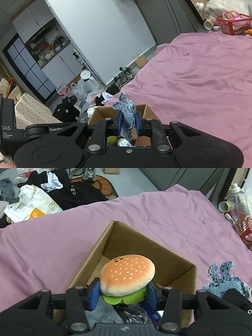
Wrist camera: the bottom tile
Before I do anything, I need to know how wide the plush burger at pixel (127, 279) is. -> Maybe 4.5 centimetres.
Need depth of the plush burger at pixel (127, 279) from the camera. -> Looks like 12.3 centimetres.
